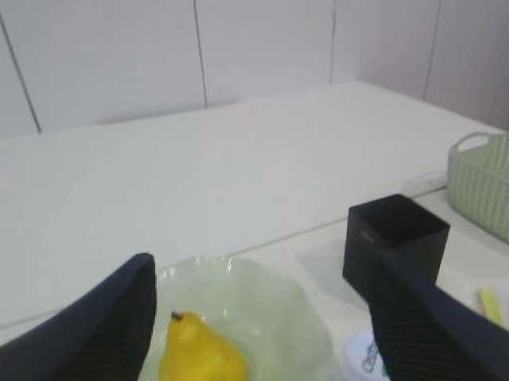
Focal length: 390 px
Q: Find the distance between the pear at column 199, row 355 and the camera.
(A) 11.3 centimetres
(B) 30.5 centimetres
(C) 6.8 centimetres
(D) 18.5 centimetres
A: B
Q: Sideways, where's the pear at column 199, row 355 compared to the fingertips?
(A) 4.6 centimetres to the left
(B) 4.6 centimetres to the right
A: A
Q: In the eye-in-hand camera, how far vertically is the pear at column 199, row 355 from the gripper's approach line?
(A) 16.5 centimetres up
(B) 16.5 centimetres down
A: B
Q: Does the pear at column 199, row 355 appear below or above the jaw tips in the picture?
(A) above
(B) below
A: B
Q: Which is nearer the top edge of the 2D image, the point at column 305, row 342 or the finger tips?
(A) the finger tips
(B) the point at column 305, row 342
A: A
